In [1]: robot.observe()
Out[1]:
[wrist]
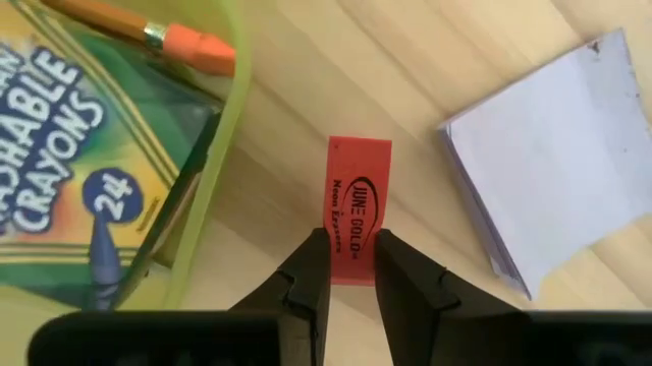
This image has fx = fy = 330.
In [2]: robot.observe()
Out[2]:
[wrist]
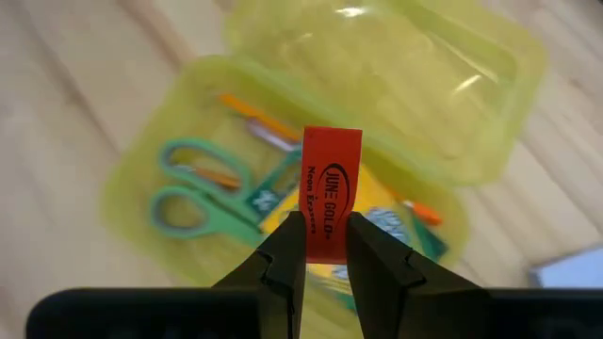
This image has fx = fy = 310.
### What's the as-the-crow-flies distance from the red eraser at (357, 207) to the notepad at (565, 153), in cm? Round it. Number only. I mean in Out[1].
12

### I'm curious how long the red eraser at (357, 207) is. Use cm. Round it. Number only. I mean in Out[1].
4

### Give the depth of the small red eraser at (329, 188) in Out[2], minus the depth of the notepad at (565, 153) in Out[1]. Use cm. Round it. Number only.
-6

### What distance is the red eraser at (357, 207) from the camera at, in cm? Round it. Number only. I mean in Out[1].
10

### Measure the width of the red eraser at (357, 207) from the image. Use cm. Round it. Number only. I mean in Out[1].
2

